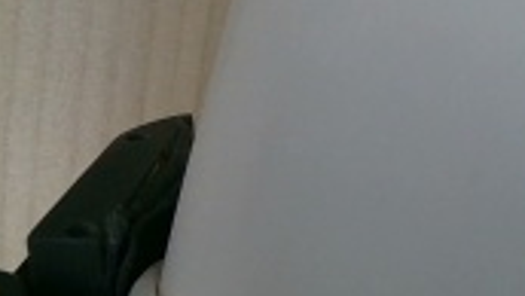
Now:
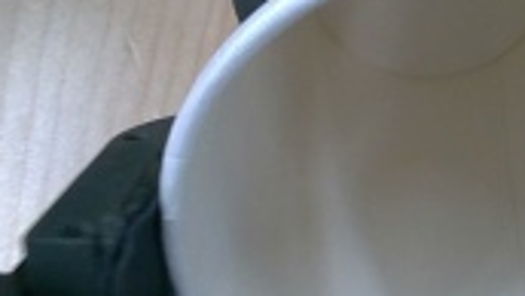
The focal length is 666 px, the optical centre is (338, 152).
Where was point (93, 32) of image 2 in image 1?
out of view
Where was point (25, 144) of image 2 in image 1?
[17, 0]
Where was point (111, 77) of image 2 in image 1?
out of view
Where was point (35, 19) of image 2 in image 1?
out of view
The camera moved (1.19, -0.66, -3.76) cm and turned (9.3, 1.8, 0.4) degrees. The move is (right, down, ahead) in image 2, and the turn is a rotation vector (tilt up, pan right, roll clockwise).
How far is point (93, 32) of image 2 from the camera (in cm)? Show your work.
Match in image 1: out of view, so can't triangulate
Estimated depth ~ 18.2 cm
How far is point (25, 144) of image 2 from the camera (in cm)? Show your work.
Match in image 1: (17, 0)
Lens distortion: small
Without the rotation = (17, 0) rotated by (-9.3, -1.8, -0.4) degrees = (-2, 111)
Shift in y = 111 - 144 = -33 px
Pixels from centre = 111 - 152 = -41 px
Depth = (focal length * move down - pixels from centre * move ahead) / shift = (666 * (-0.66) - (-41) * (-3.76)) / (-33) = (-439.56 - 154.16) / (-33) = -593.72 / (-33) = 18.0 cm
